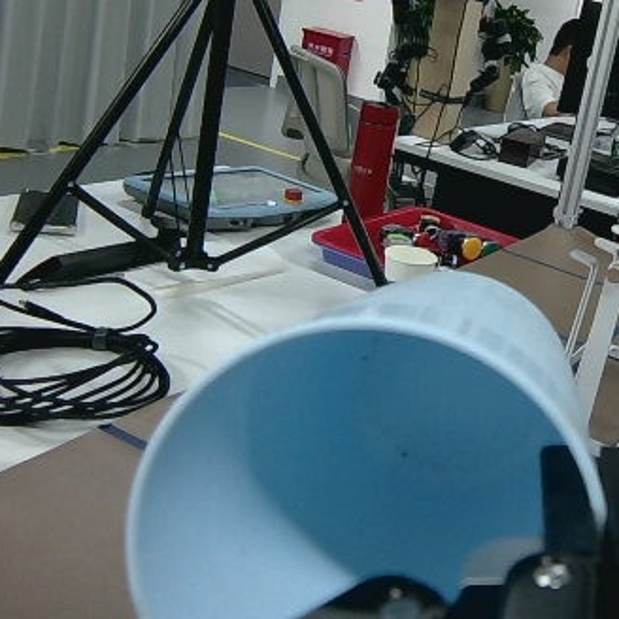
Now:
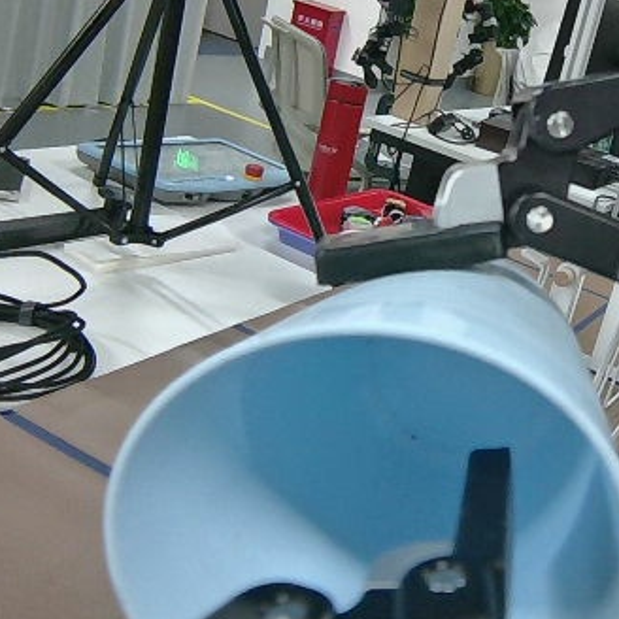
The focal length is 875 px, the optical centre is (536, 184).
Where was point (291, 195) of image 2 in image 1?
[334, 216]
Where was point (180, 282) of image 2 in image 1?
[236, 303]
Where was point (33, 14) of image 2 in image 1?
[52, 56]
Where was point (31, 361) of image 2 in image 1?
[111, 382]
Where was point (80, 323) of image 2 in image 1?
[152, 346]
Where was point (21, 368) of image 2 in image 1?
[104, 389]
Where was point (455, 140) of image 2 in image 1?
[478, 156]
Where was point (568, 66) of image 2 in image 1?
[592, 77]
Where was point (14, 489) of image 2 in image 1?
[125, 495]
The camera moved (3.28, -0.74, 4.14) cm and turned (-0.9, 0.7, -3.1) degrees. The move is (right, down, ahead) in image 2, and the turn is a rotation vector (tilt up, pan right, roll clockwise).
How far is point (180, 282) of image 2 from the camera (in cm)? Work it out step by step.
Match in image 1: (236, 303)
Lens distortion: small
Corrected for the turn = (236, 303) rotated by (0.9, -0.7, 3.1) degrees = (219, 273)
Parallax in x = 219 − 180 = 39 px
Pixels from centre = 219 − 536 = -317 px
Depth = (focal length × move right − pixels from centre × move ahead) / parallax = (875 × 3.28 − (-317) × 4.14) / 39 = (2870 − (-1312.38)) / 39 = 4182.38 / 39 = 107.2 cm
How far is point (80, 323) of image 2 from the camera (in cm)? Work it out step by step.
Match in image 1: (152, 346)
Lens distortion: small
Corrected for the turn = (152, 346) rotated by (0.9, -0.7, 3.1) degrees = (132, 311)
Parallax in x = 132 − 80 = 52 px
Pixels from centre = 132 − 536 = -404 px
Depth = (focal length × move right − pixels from centre × move ahead) / parallax = (875 × 3.28 − (-404) × 4.14) / 52 = (2870 − (-1672.56)) / 52 = 4542.56 / 52 = 87.4 cm
